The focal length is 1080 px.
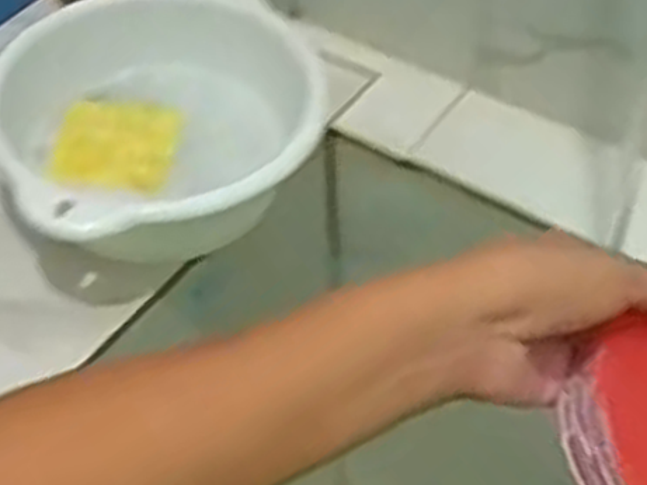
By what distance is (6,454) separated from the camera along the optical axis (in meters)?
0.330

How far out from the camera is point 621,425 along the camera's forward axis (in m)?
0.452

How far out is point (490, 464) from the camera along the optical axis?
1.147 meters

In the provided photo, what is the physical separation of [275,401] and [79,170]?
0.325 m

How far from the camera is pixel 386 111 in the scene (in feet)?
2.447

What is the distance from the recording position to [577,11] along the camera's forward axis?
677mm

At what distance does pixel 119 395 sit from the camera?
35.4cm

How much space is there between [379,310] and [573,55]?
359mm

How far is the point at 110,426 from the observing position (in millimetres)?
348

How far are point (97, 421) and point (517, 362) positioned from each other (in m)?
0.164

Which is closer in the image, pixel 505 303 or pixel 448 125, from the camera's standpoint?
pixel 505 303

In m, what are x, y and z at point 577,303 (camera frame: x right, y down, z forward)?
(0.091, 0.021, 0.425)

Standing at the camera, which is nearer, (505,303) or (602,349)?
(505,303)

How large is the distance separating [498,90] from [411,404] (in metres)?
0.388

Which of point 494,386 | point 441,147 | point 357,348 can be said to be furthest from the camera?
point 441,147

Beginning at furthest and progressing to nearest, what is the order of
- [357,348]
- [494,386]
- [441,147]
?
[441,147] → [494,386] → [357,348]

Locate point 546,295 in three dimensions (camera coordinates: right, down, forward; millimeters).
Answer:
(79, 18, 417)

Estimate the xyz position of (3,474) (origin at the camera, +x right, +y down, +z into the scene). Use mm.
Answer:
(-98, 72, 325)

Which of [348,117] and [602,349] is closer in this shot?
[602,349]

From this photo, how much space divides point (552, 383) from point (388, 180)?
0.948ft

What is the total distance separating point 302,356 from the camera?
38.1cm

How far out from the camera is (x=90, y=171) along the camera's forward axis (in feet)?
2.129

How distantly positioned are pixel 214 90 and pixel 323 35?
0.344 feet
